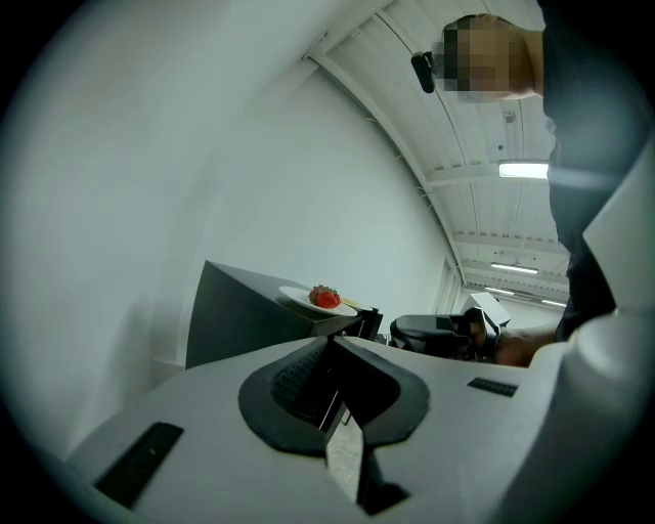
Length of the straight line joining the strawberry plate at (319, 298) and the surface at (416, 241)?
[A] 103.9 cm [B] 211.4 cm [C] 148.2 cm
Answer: [B]
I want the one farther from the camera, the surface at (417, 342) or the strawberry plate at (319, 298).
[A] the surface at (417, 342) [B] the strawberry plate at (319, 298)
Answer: [B]
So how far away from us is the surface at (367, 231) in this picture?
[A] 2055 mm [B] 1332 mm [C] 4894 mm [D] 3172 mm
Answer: [B]
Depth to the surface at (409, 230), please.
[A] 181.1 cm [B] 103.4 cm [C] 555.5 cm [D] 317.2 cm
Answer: [A]
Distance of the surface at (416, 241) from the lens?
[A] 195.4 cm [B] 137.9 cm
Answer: [A]
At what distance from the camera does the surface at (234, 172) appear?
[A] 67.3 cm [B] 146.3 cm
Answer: [A]
